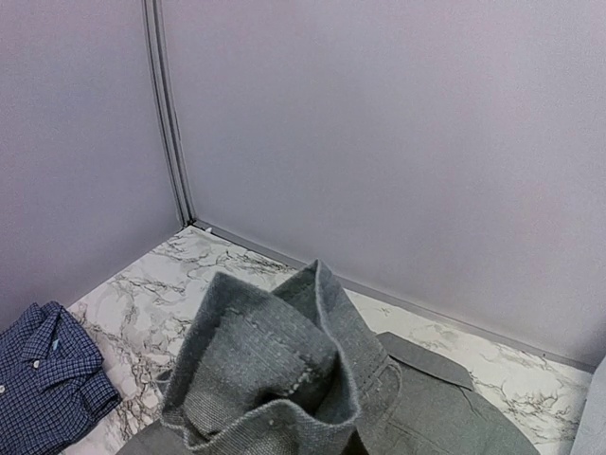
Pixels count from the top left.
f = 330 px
Q1. Estimate the camera's range to pixel <117, 245>.
A1. about 65.4 cm

Q2. Estimate the camera's range to pixel <155, 192>.
A2. about 70.9 cm

Q3. Estimate the camera's range to pixel <179, 259>.
A3. about 63.1 cm

Q4. Estimate the camera's range to pixel <80, 63>.
A4. about 46.2 cm

Q5. Estimate the camera's range to pixel <438, 44>.
A5. about 31.8 cm

Q6. Estimate the camera's range to pixel <529, 221>.
A6. about 34.2 cm

Q7. Distance of pixel <497, 209> from the lens?
A7. about 36.4 cm

Q8. how far between pixel <155, 192> and pixel <497, 209>
A8. about 68.1 cm

